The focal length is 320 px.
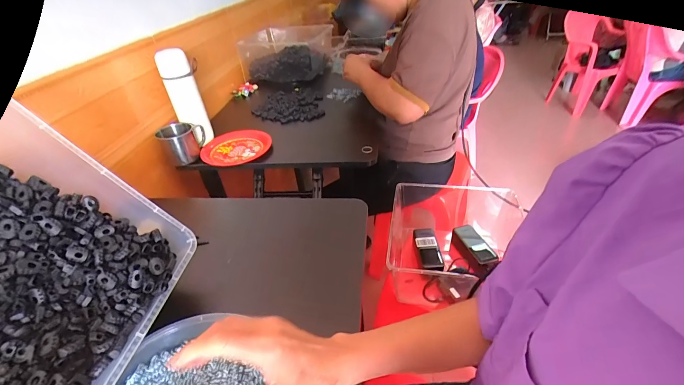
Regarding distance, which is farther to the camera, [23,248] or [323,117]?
[323,117]

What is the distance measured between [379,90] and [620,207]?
2.089 ft

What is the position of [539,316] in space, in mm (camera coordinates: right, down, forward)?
(162, 101, 266)

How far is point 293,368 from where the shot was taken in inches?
10.38

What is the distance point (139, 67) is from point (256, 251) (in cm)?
48.2

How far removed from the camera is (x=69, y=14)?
1313 mm

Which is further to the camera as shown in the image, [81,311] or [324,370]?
[81,311]

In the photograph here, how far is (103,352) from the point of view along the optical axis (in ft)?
1.132

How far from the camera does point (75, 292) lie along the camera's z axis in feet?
1.222

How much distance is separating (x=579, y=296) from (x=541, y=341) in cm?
4.3

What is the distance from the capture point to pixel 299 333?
29.1cm

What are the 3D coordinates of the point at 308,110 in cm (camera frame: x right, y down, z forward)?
(-9.6, -23.5, 93.4)

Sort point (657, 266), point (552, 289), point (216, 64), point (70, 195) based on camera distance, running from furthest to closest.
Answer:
point (216, 64), point (70, 195), point (552, 289), point (657, 266)

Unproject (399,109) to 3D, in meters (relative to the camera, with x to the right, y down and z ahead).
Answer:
(0.140, -0.202, 0.789)

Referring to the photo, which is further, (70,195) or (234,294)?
(234,294)

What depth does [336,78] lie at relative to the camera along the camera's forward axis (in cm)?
127.8

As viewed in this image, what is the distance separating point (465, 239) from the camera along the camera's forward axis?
0.845m

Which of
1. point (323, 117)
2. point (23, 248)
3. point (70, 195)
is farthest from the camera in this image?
point (323, 117)

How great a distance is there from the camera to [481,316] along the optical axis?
343 mm

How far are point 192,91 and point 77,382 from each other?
0.624 m

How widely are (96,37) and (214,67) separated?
0.737m

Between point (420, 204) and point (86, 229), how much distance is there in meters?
0.881

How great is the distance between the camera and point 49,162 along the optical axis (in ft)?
1.313
